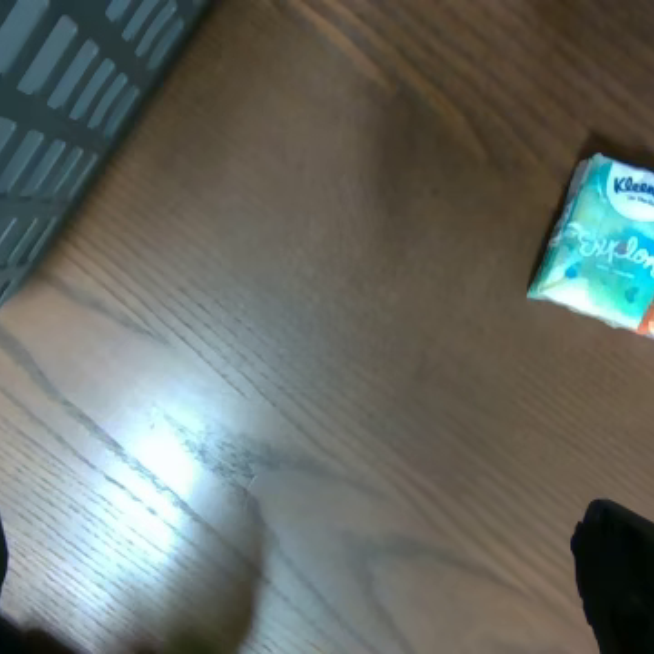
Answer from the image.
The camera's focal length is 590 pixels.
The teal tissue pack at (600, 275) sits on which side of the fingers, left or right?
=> right
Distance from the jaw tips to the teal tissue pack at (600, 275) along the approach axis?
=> Something like 0.196 metres.
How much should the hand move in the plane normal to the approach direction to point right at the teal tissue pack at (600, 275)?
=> You'd move 0.153 metres to the right and 0.029 metres down.
